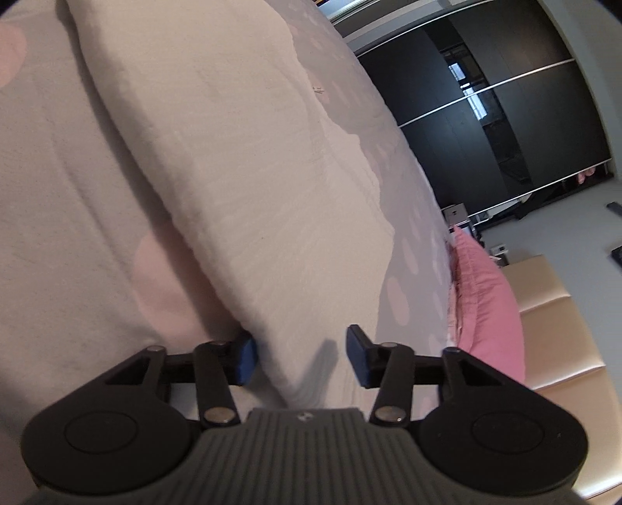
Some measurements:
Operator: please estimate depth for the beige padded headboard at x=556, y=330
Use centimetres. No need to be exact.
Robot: 83
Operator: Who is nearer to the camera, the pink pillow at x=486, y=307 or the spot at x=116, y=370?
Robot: spot at x=116, y=370
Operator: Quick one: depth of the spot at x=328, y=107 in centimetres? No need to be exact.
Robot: 40
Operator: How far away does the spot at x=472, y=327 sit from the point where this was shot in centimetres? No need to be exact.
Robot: 66
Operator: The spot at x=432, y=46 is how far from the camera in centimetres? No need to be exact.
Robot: 167
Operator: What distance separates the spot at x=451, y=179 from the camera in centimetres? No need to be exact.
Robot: 210
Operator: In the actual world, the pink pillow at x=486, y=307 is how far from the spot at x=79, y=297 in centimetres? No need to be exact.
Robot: 87
